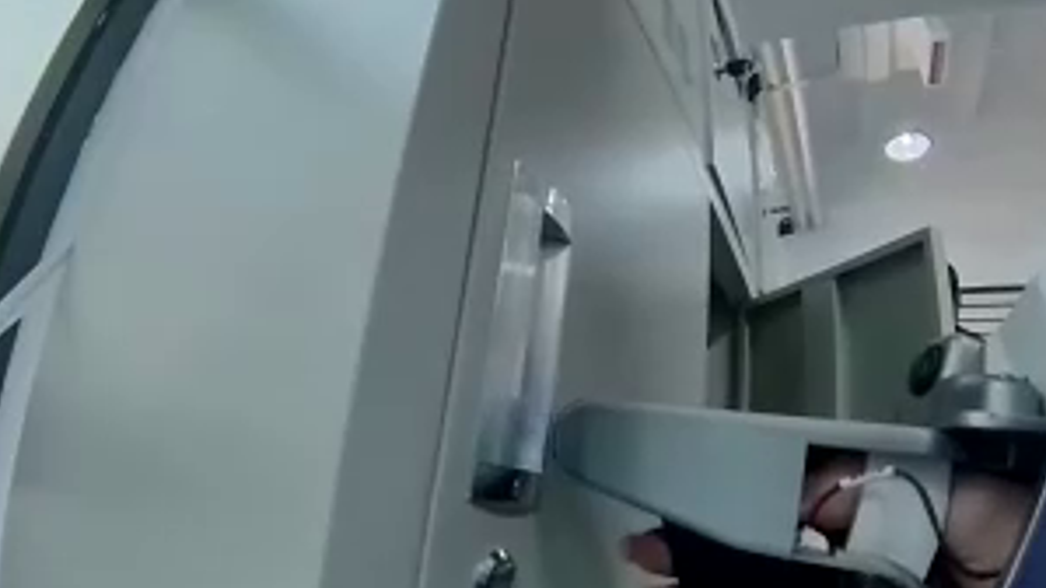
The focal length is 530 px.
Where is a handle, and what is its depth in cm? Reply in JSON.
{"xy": [536, 229], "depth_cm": 17.4}
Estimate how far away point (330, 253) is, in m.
0.132
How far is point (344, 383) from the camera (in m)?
0.115
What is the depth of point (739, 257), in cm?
52.1
